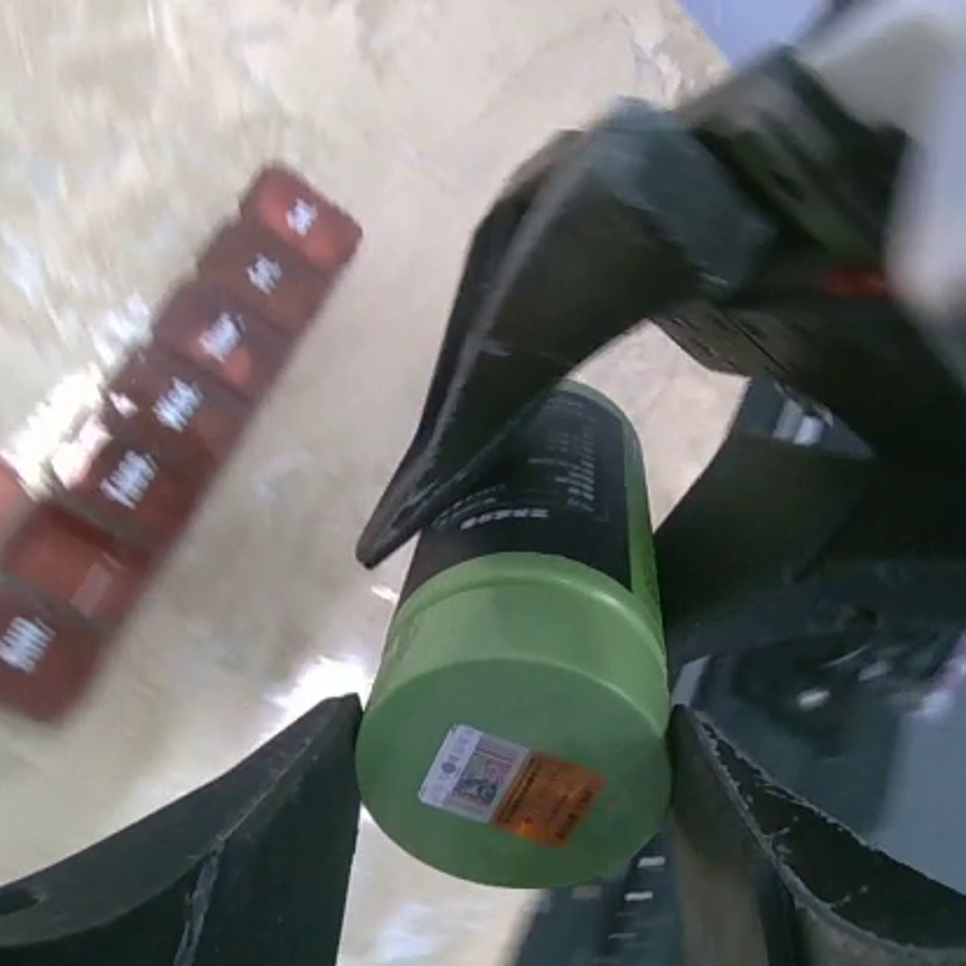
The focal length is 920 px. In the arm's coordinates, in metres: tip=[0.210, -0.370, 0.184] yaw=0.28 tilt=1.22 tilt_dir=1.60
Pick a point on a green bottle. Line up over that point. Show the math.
Green bottle: pixel (511, 737)
Where the gripper would land: (514, 719)
Gap right in the picture ≈ -0.006 m
Gap up in the picture ≈ -0.004 m
Picture right, in the arm's axes = (cos(yaw), sin(yaw)) = (cos(0.28), sin(0.28)) = (0.961, 0.276)
Picture up, in the arm's axes = (-sin(yaw), cos(yaw)) = (-0.276, 0.961)
Move = gap right × picture right + gap up × picture up = -0.006 × (0.961, 0.276) + (-0.004) × (-0.276, 0.961) = (-0.005, -0.005) m
New position = tip + move = (0.210, -0.370) + (-0.005, -0.005) = (0.205, -0.375) m
Distance to move = √((-0.005)² + (-0.005)²) = 0.007 m
Lined up already (within 0.02 m)? 0.007 < 0.02, so yes
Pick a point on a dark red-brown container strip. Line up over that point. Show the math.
Dark red-brown container strip: pixel (281, 199)
Where the gripper would land: (514, 719)
Gap right in the picture ≈ -0.010 m
Gap up in the picture ≈ 0.193 m
Picture right, in the arm's axes = (cos(yaw), sin(yaw)) = (cos(0.28), sin(0.28)) = (0.961, 0.276)
Picture up, in the arm's axes = (-sin(yaw), cos(yaw)) = (-0.276, 0.961)
Move = gap right × picture right + gap up × picture up = -0.010 × (0.961, 0.276) + 0.193 × (-0.276, 0.961) = (-0.063, 0.183) m
New position = tip + move = (0.210, -0.370) + (-0.063, 0.183) = (0.147, -0.187) m
Distance to move = √((-0.063)² + 0.183²) = 0.194 m
Lined up already (within 0.02 m)? 0.194 ≥ 0.02, so no
